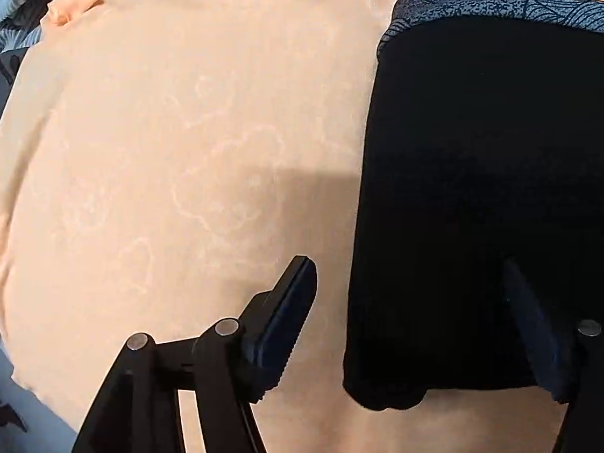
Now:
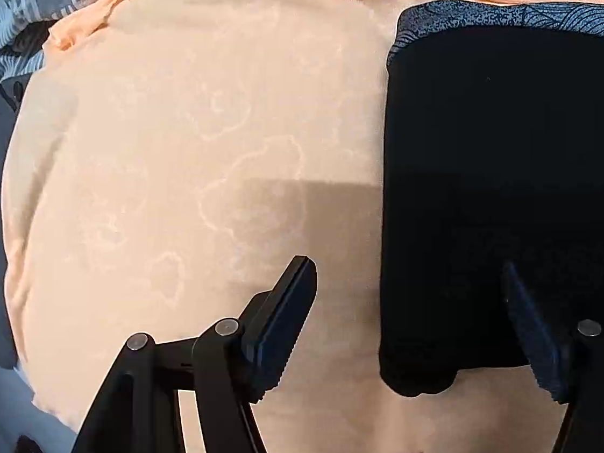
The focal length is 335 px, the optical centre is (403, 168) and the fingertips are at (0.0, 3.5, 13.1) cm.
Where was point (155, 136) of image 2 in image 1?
[138, 119]
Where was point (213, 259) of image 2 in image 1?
[185, 247]
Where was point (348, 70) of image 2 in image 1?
[338, 58]
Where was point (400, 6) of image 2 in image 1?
out of view
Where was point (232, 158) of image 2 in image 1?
[212, 145]
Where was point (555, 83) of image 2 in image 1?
[560, 84]
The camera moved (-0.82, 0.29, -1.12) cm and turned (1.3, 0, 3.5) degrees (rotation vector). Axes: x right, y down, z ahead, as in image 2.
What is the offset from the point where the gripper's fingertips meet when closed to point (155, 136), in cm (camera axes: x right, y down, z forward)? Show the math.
Match in image 1: (138, 119)
Lens distortion: too large to triangulate
Estimated depth: about 17.6 cm
Right of the camera: about -16.5 cm
Down from the camera: about -2.1 cm
Offset = (right, down, depth) - fingertips = (-16.5, -2.1, 17.6) - (0.0, 3.5, 13.1) = (-16.5, -5.6, 4.5) cm
Between the fingers? no
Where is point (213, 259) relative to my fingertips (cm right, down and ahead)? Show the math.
Match in image 1: (185, 247)
Lens distortion: too large to triangulate
Estimated depth: about 16.4 cm
Right of the camera: about -10.8 cm
Down from the camera: about 5.2 cm
Offset = (right, down, depth) - fingertips = (-10.8, 5.2, 16.4) - (0.0, 3.5, 13.1) = (-10.8, 1.7, 3.3) cm
Between the fingers? no
